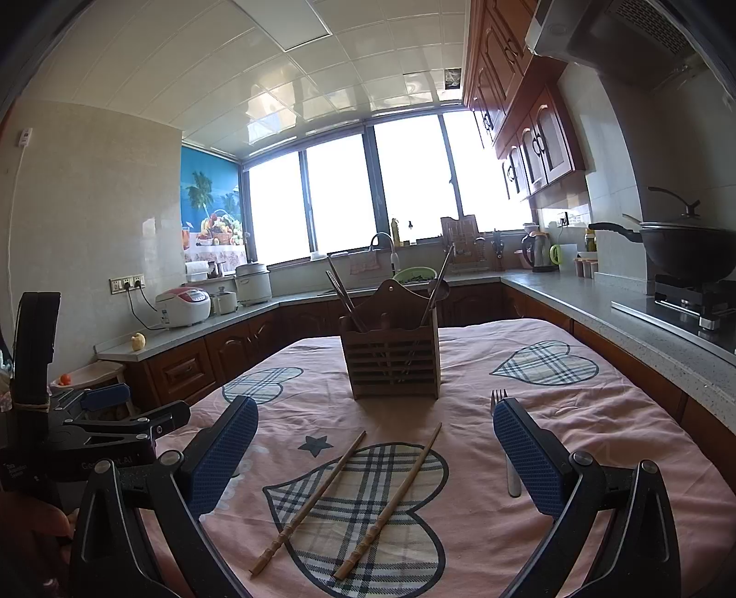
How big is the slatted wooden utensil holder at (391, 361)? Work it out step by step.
True size ≈ 19.0 cm
Opposite edges: (390, 280), (390, 395)
Size in pixels = 395 − 280 = 115 px
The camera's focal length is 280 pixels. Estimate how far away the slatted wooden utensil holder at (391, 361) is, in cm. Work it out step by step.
Distance from the camera = focal length × true size ÷ size in pixels = 280 × 19.0 ÷ 115 = 46.3 cm
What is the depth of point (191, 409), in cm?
43.5
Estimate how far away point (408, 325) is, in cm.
46.3
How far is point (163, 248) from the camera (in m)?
1.457
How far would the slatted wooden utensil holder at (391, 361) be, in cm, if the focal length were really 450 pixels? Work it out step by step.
Distance from the camera = focal length × true size ÷ size in pixels = 450 × 19.0 ÷ 115 = 74.3 cm
